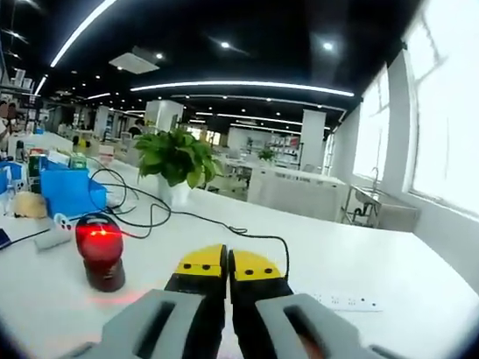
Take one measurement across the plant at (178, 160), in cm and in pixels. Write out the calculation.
Real span ≈ 20.0 cm
Edge pixels: (173, 130), (182, 182)
Span in pixels = √((182 − 173)² + (182 − 130)²) = 53 px
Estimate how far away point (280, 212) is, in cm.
84.6
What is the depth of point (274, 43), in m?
2.52
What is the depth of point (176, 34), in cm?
251.9
